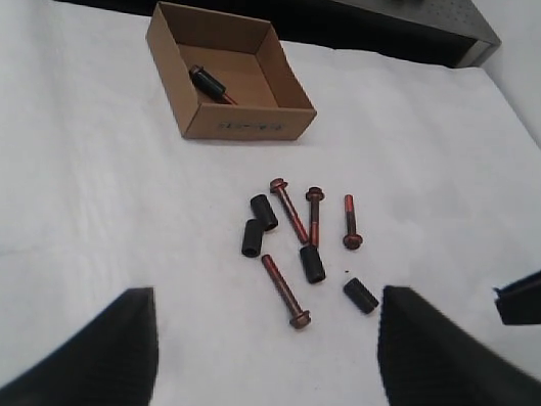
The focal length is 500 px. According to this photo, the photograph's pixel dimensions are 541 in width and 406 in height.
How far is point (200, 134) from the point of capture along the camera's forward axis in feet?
1.712

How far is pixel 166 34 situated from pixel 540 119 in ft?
2.224

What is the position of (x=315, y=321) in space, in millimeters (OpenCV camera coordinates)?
(41, 109, 469)

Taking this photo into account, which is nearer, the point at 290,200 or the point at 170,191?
the point at 170,191

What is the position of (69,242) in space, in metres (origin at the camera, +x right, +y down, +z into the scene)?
(-0.159, 0.031, 0.400)

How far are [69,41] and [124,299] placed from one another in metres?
0.482

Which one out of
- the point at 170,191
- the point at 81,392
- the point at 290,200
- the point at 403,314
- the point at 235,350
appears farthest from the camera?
the point at 290,200

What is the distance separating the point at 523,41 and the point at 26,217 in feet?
2.864

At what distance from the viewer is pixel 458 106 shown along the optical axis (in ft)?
2.744

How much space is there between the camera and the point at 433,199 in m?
0.660

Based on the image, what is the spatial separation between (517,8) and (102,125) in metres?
0.792

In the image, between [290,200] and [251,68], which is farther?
[251,68]

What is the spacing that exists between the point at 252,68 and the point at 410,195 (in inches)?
10.14

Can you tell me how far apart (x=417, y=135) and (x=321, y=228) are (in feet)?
0.910

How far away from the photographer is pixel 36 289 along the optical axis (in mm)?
369

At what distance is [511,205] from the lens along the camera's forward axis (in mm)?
739

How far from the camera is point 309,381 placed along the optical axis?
432 mm

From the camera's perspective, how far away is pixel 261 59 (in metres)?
0.641

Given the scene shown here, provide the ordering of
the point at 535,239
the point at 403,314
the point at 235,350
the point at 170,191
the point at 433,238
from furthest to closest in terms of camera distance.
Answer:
the point at 535,239
the point at 433,238
the point at 170,191
the point at 235,350
the point at 403,314

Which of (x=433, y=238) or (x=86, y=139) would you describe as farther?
(x=433, y=238)

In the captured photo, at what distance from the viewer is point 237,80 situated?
608 millimetres

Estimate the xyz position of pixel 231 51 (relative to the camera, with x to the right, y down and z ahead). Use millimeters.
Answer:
(-49, -191, 633)

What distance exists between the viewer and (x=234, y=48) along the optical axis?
2.075 feet
